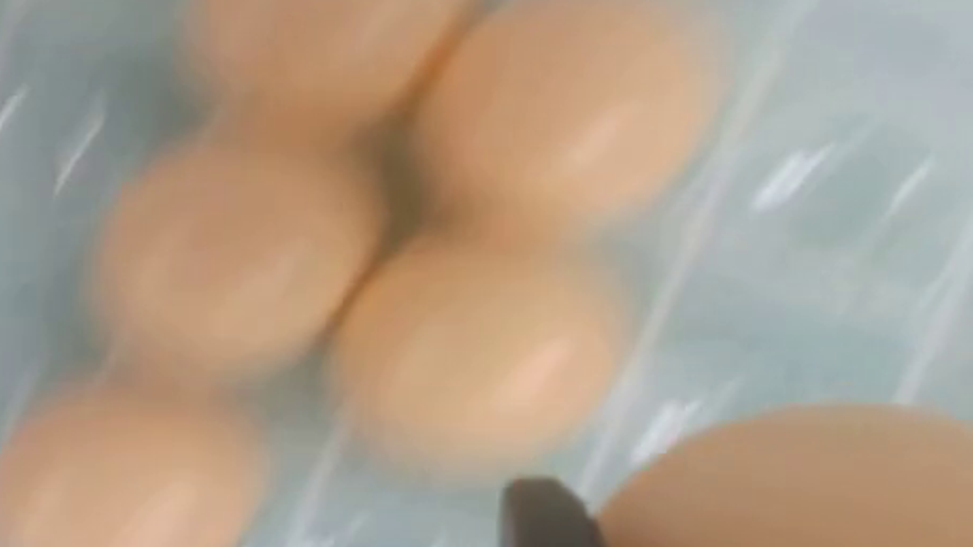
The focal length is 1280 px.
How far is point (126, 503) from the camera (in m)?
0.229
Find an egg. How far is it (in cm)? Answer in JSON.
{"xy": [477, 350], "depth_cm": 22.4}
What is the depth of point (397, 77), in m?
0.242
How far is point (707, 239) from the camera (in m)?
0.252
